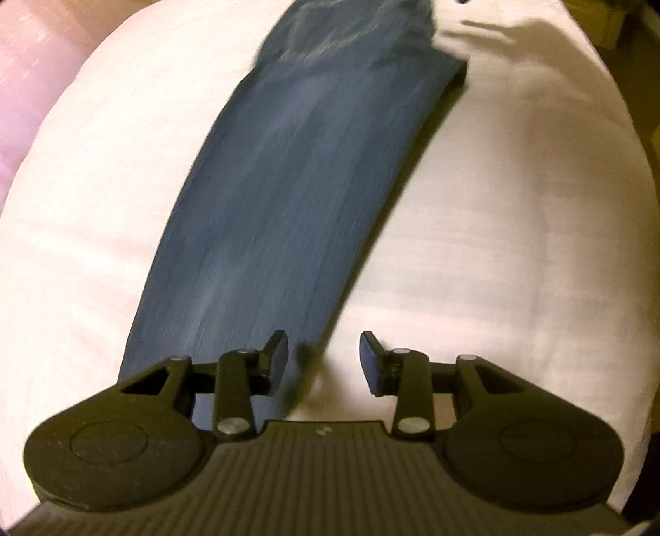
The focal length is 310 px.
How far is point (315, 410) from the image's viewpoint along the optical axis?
0.194m

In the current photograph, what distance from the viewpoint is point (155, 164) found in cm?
31.6

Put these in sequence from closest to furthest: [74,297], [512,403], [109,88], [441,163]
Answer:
1. [512,403]
2. [441,163]
3. [74,297]
4. [109,88]

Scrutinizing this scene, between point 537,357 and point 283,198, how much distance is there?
0.721 feet

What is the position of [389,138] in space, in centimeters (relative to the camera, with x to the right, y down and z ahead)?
(4.6, -10.4, 21.7)

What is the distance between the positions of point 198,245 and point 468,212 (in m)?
0.219

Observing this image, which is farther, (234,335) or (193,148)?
(193,148)

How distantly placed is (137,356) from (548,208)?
368mm

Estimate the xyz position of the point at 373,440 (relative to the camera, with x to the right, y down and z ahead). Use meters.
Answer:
(0.010, 0.038, 0.061)

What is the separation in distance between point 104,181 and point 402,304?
0.438m

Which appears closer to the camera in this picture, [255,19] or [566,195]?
[566,195]

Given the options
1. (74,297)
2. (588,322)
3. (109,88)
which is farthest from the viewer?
(109,88)

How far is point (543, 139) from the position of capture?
19.8 centimetres

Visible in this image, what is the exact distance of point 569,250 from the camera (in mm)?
171

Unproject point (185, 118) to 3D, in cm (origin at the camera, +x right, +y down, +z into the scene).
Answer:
(-18.7, -20.3, 33.0)

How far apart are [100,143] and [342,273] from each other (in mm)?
515

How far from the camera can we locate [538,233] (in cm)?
18.1

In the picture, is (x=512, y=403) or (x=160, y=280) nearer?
(x=512, y=403)

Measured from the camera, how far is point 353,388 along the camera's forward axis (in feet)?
0.630

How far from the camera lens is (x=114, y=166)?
0.350 meters

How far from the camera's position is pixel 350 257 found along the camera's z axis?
211mm

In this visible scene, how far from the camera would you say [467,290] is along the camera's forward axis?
0.187 m

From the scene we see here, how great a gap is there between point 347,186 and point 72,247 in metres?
0.407
